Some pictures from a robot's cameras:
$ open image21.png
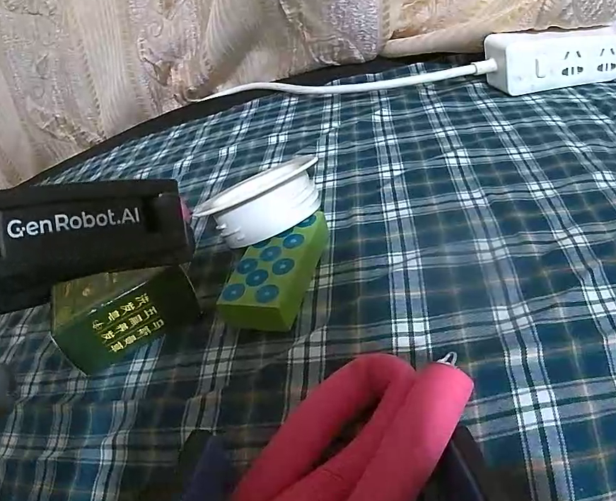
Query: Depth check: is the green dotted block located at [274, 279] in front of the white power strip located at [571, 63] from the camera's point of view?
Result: yes
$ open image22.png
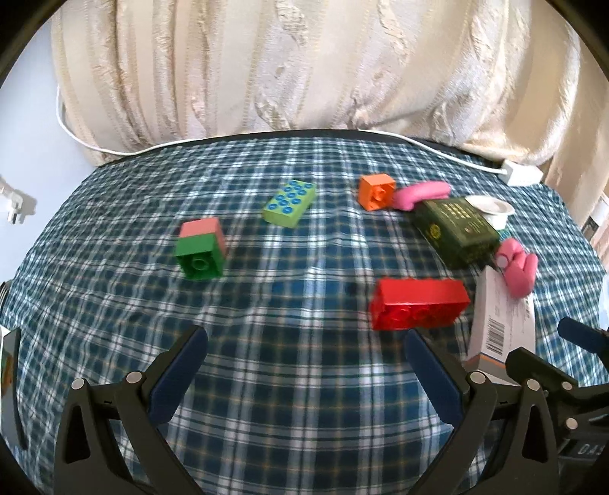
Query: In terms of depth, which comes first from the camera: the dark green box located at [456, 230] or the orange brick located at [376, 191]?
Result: the dark green box
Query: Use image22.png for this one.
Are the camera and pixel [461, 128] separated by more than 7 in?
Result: yes
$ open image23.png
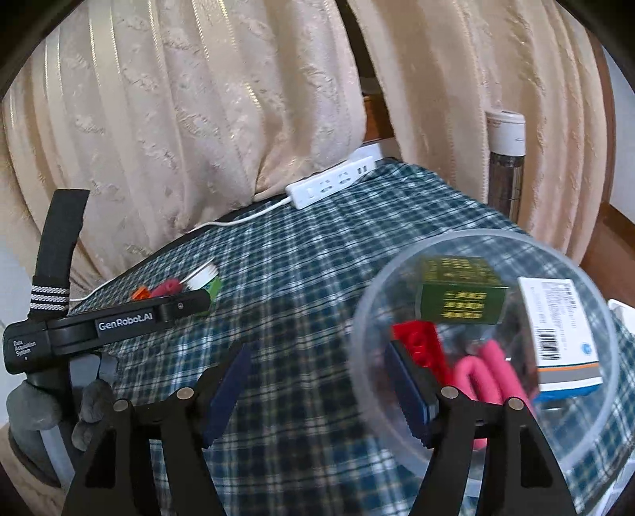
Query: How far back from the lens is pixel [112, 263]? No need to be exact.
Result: 20 in
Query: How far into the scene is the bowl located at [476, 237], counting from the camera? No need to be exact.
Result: 8 in
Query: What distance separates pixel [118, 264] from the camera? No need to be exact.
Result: 21 in
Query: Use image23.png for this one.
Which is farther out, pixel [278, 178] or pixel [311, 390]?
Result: pixel [278, 178]
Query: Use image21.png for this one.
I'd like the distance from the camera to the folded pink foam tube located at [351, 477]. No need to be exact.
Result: 4 in
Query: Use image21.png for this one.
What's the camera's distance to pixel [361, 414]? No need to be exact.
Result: 5 in
